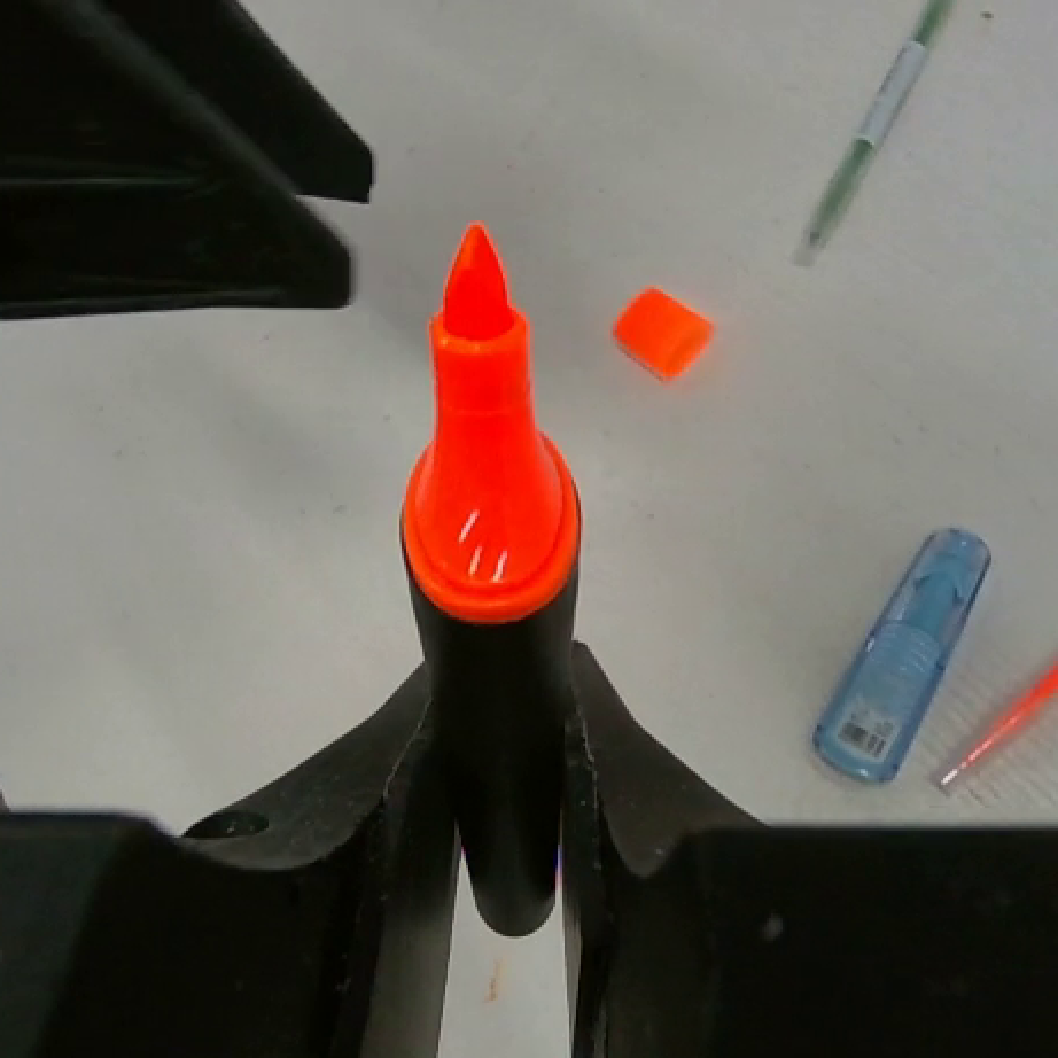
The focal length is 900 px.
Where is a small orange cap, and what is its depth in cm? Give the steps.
Location: (664, 331)
Opposite edges: (627, 307), (697, 359)
Span in the image = √((697 − 627)² + (359 − 307)²) = 87 px
Physical span ≈ 3.5 cm
Distance = focal length × physical span ÷ span in the image = 900 × 3.5 ÷ 87 = 36.2 cm
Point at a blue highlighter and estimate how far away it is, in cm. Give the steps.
Location: (905, 657)
Opposite edges: (845, 771), (965, 531)
Span in the image = √((965 − 845)² + (771 − 531)²) = 268 px
Physical span ≈ 8.6 cm
Distance = focal length × physical span ÷ span in the image = 900 × 8.6 ÷ 268 = 28.9 cm
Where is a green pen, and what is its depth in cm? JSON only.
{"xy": [870, 127], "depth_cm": 35.4}
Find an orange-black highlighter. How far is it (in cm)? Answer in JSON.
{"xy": [487, 540], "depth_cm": 7.8}
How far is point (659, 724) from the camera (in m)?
0.310
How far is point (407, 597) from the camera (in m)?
0.362
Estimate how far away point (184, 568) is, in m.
0.409
